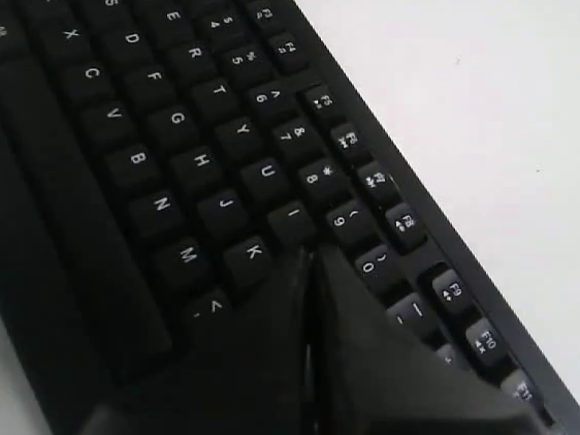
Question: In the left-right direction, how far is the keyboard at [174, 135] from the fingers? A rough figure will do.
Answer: 5 cm left

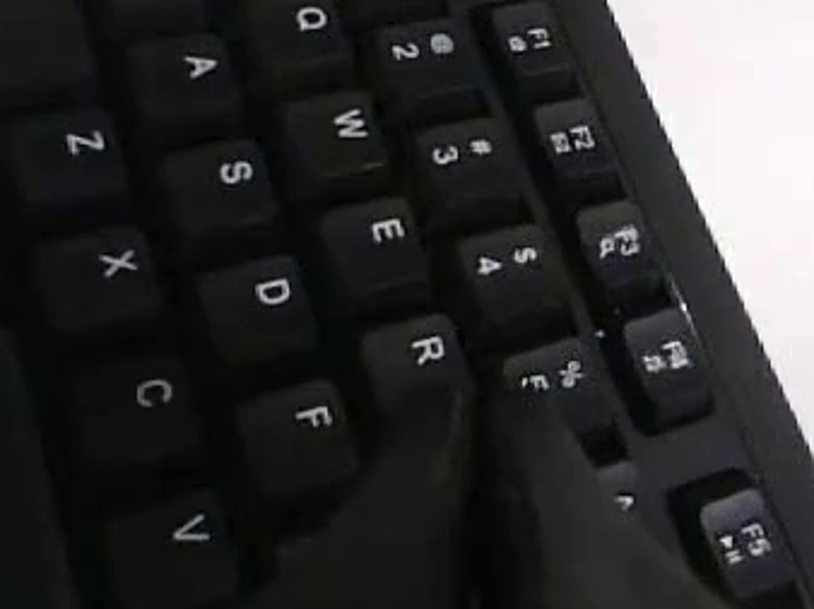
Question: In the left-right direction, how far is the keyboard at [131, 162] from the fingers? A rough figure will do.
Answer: 5 cm left

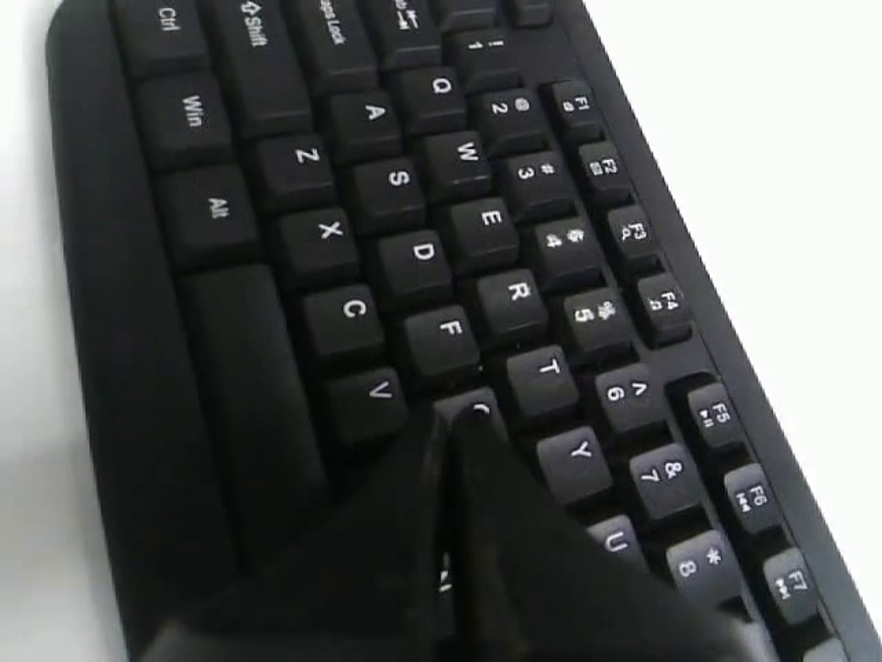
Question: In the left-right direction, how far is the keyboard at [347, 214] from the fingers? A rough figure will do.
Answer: 2 cm left

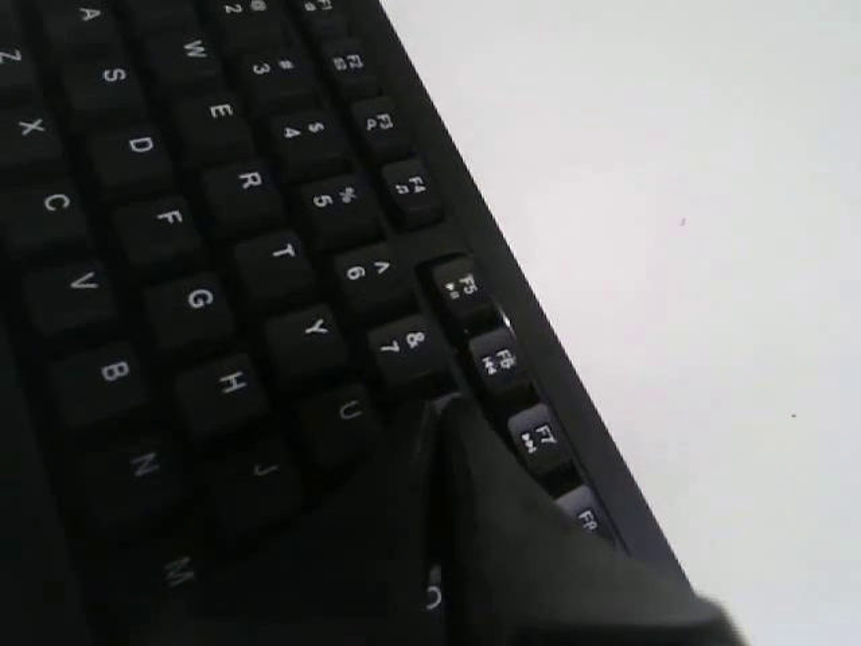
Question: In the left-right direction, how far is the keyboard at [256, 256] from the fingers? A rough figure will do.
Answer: 4 cm left

